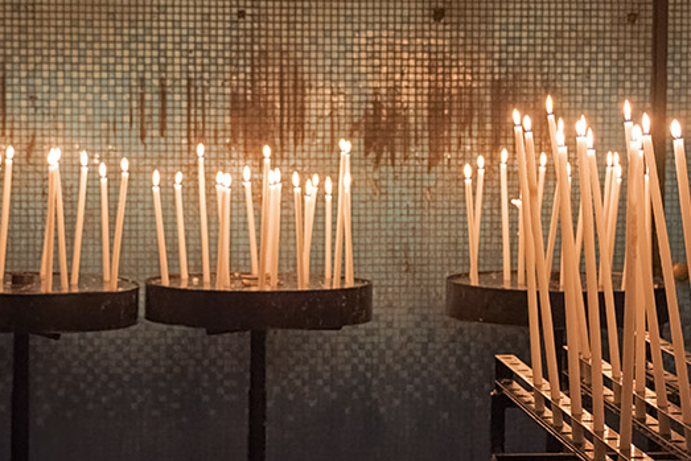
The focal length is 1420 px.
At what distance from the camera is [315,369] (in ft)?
14.1

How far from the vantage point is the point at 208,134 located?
13.9ft

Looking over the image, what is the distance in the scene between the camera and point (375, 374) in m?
4.31

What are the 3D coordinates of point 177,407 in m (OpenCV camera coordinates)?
(-0.50, 0.53, 4.28)

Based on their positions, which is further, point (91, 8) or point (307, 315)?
point (91, 8)

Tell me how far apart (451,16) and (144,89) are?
930 millimetres

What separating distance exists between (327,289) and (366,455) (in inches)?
45.9

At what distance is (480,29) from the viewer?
4.24 m

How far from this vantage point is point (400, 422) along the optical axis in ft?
14.2

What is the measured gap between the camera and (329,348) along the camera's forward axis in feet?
14.1

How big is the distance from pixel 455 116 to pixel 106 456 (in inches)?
57.2

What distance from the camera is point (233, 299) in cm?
326

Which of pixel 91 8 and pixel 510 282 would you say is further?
pixel 91 8

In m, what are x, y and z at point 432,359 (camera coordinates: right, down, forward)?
(0.27, 0.39, 4.32)

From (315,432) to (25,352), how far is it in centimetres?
114

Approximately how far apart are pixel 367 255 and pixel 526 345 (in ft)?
1.85

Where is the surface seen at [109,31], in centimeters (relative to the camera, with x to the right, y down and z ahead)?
(-69, -58, 418)

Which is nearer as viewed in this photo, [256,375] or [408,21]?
[256,375]

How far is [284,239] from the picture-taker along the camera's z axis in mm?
4301

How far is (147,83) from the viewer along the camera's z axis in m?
4.20

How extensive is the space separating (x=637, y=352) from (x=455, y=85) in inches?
88.4
